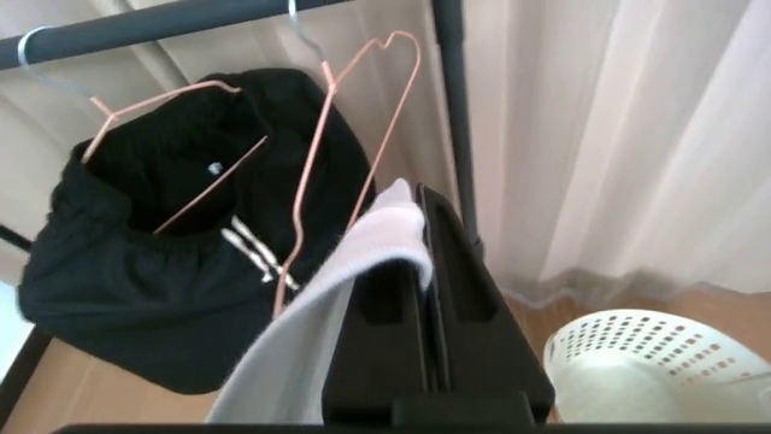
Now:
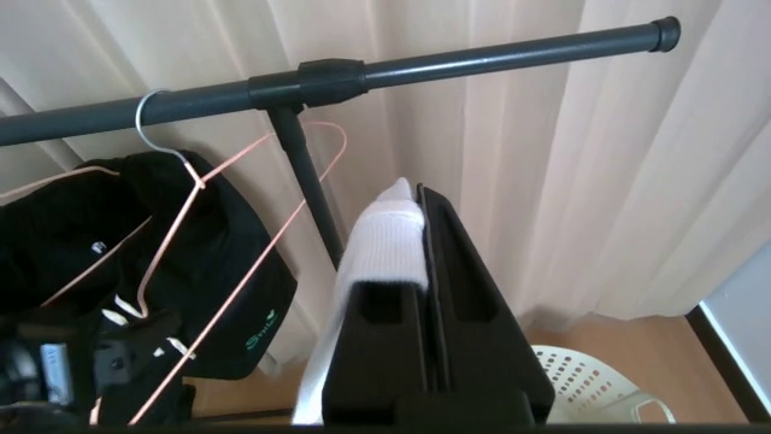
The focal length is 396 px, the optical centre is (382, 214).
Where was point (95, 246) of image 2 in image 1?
[213, 166]
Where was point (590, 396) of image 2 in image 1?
[701, 371]
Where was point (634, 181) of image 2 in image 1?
out of view
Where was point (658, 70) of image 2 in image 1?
out of view
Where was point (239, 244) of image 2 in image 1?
[344, 175]
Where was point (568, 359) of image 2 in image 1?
[679, 329]
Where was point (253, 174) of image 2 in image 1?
[357, 103]
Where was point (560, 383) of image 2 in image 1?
[663, 354]
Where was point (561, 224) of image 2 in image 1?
[699, 174]
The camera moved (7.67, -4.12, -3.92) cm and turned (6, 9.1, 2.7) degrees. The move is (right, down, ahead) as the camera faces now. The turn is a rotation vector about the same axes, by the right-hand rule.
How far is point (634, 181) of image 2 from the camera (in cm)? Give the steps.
Same point in image 1: out of view, so can't triangulate
Estimated depth ≈ 77.4 cm
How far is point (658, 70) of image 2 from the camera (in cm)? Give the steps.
Same point in image 1: out of view, so can't triangulate
Estimated depth ≈ 58.4 cm
